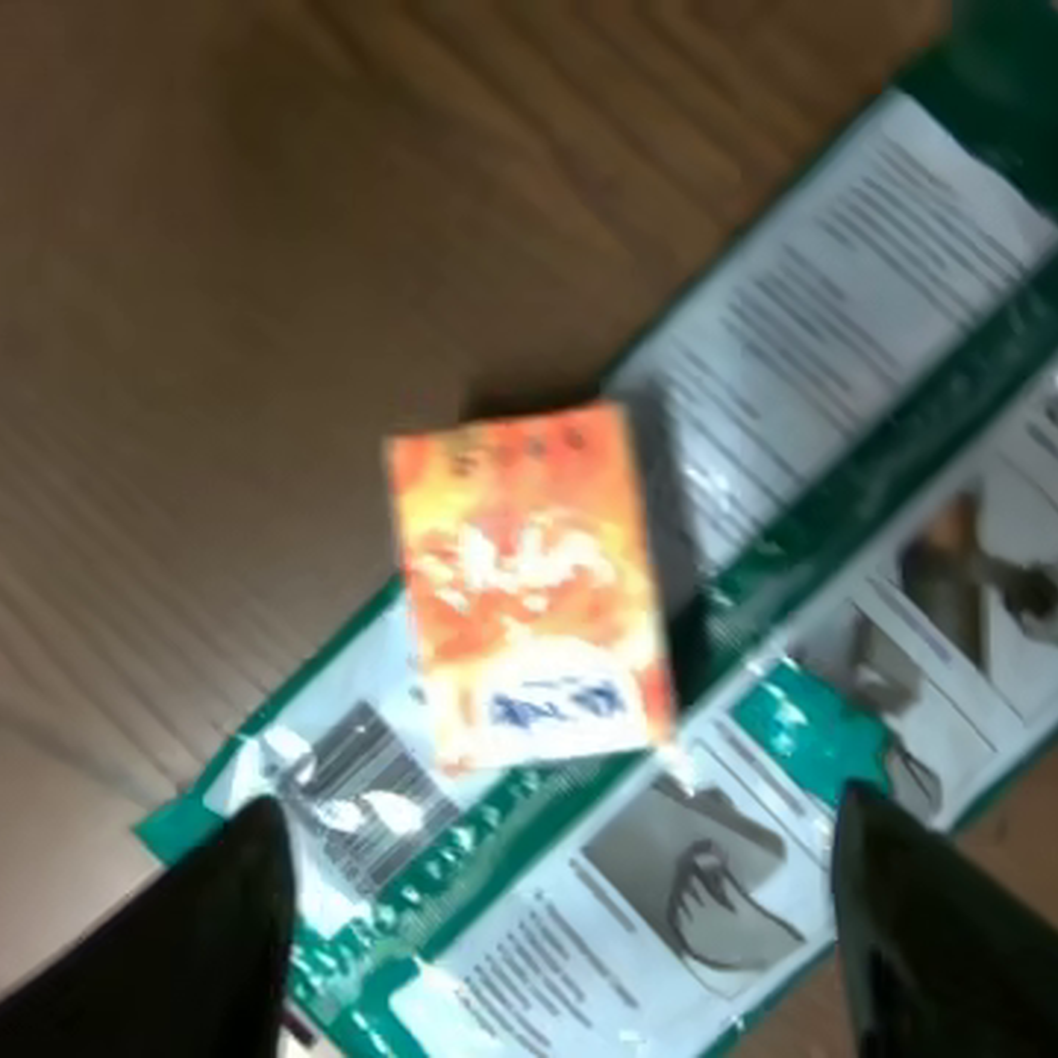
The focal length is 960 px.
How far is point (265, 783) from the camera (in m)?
0.23
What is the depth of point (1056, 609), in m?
0.22
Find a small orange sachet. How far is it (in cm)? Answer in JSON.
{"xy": [530, 592], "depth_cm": 20.8}
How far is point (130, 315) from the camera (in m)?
0.25
